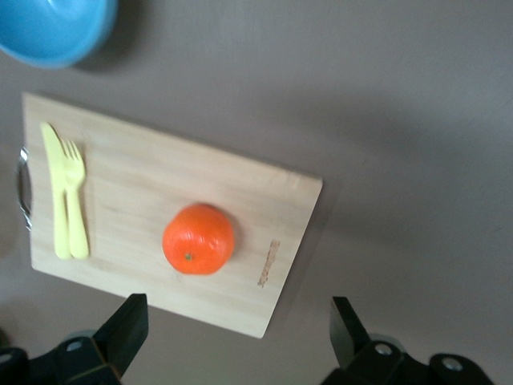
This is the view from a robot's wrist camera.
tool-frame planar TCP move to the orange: left by 5 cm, up by 0 cm
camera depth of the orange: 31 cm
